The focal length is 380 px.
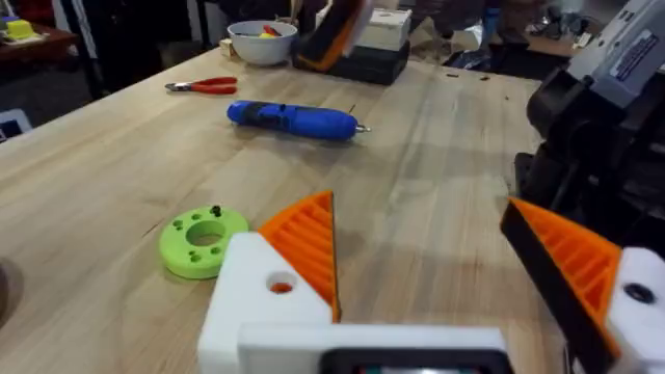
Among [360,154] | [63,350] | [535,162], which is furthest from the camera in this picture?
[360,154]

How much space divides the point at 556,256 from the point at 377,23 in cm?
71.2

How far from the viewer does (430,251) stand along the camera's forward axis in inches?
15.82

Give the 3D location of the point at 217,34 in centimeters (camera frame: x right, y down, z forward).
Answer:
(-78.8, -110.0, 267.0)

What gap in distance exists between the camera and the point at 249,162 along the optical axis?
52.8 cm

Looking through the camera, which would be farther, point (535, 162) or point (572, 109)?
point (535, 162)

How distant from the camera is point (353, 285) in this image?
0.362 metres

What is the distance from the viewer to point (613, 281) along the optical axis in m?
0.145

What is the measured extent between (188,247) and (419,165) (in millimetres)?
330

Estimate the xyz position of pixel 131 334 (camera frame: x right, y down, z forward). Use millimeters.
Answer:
(-162, 117, 310)

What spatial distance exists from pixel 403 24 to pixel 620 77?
1.602 feet

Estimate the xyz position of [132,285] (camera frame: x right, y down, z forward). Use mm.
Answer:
(-182, 87, 350)

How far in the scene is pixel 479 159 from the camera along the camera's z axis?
0.565 meters

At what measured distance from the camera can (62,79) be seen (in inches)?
117.86

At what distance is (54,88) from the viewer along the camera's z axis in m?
2.832

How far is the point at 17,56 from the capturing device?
1261 millimetres

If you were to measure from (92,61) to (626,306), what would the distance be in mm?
3188

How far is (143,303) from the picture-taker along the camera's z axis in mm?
334

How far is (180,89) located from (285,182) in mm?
369

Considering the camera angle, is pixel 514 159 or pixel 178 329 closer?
pixel 178 329

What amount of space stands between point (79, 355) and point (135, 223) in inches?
6.10

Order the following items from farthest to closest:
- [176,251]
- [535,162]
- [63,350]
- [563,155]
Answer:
[535,162]
[563,155]
[176,251]
[63,350]

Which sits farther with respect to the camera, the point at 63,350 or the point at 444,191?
the point at 444,191
